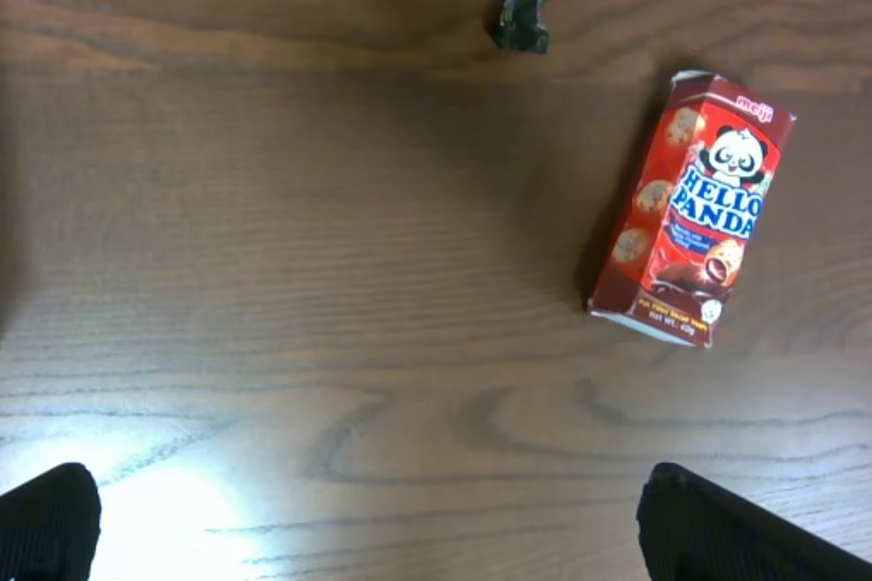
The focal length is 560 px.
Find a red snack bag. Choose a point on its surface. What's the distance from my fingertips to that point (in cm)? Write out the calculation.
Where the fingertips would meet: pixel (365, 510), depth ≈ 9.5 cm
Red snack bag: pixel (667, 281), depth ≈ 30.8 cm
Forward = object depth − fingertip depth = 30.8 − 9.5 = 21.3 cm
Right of the fingertips ≈ 16.7 cm
Down from the fingertips ≈ -4.8 cm
Distance = √(forward² + right² + down²) = √(21.3² + 16.7² + (-4.8)²) = 27.5 cm
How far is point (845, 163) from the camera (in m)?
0.388
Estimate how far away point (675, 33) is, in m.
0.346
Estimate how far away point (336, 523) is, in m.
0.316
